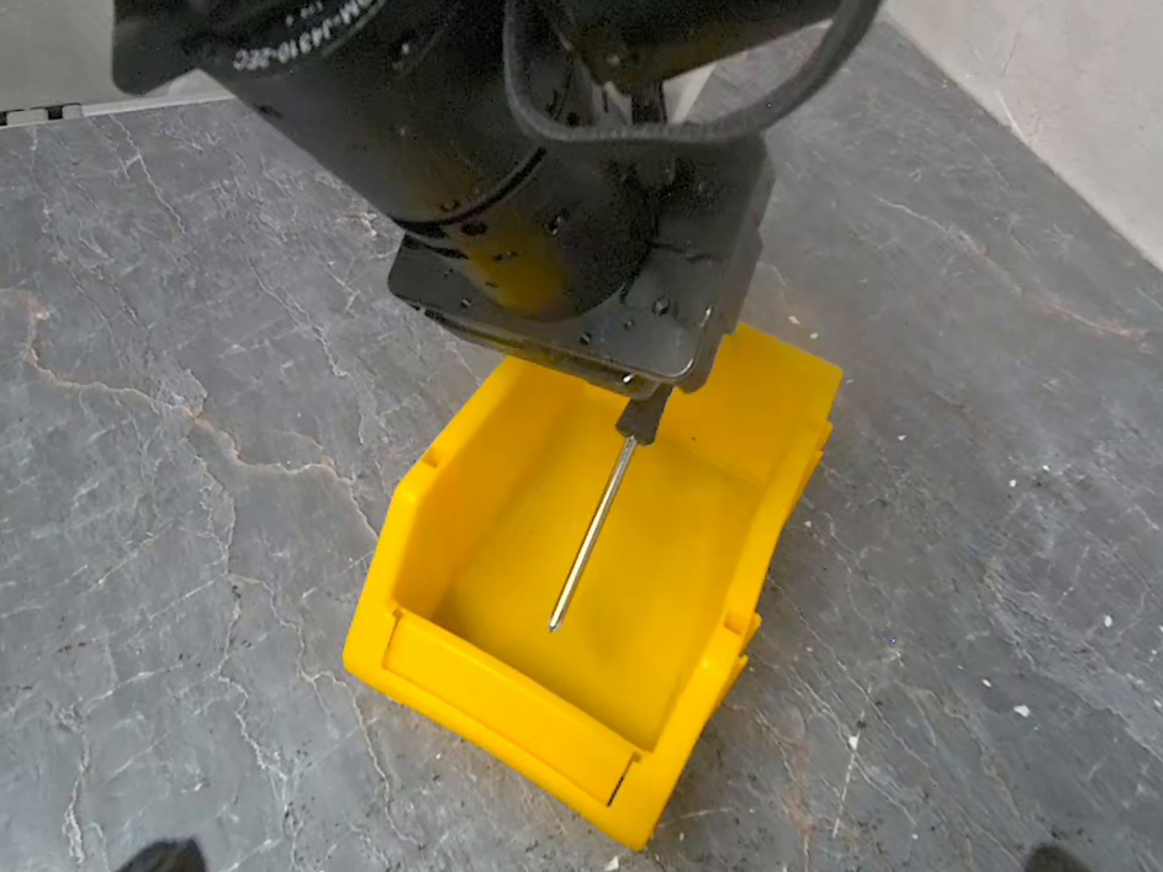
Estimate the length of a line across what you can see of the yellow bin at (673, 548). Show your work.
Physical span ≈ 12.5 cm
Edges: (433, 443), (758, 621)
Apparent span = sqrt((758 - 433)^2 + (621 - 443)^2) = 371 px
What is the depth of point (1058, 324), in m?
0.503
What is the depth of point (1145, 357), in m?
0.495
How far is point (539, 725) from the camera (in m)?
0.278
